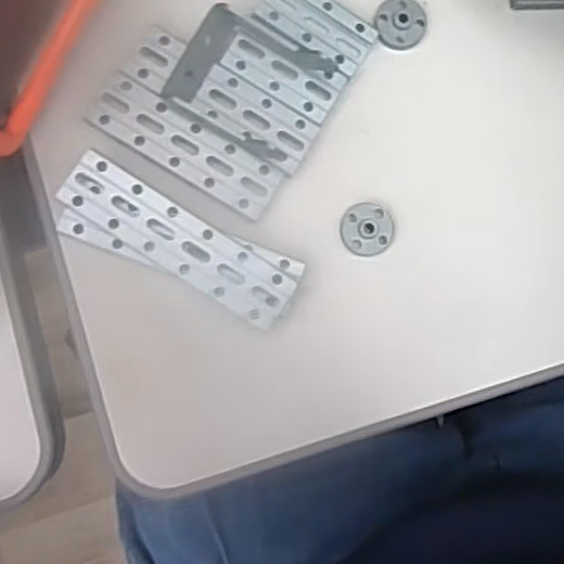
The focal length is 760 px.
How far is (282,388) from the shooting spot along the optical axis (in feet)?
1.04

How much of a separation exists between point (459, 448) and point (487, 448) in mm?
17

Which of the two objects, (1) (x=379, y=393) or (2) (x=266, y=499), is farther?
(2) (x=266, y=499)

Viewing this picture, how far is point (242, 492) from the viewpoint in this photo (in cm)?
46.1

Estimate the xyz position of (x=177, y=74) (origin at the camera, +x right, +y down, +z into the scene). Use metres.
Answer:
(-0.041, -0.082, 0.299)

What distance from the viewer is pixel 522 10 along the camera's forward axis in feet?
1.05

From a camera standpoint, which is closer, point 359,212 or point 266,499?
point 359,212

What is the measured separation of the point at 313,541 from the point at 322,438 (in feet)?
0.55

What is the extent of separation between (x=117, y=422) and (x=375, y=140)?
6.11 inches

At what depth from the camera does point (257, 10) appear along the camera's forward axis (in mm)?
308

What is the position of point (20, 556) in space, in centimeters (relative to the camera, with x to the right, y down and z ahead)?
(-28.9, 30.4, 88.5)

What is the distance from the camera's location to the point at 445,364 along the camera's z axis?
1.055 ft

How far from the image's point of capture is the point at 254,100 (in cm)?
30.6

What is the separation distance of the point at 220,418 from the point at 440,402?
0.304ft

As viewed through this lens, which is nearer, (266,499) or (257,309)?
(257,309)

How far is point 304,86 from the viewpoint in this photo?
1.008 feet

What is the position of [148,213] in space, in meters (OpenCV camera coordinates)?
(-0.051, -0.027, 0.296)

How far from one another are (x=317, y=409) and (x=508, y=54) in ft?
0.57

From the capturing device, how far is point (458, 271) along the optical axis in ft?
1.06

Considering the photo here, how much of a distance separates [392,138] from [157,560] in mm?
318

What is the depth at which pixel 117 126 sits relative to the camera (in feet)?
0.99
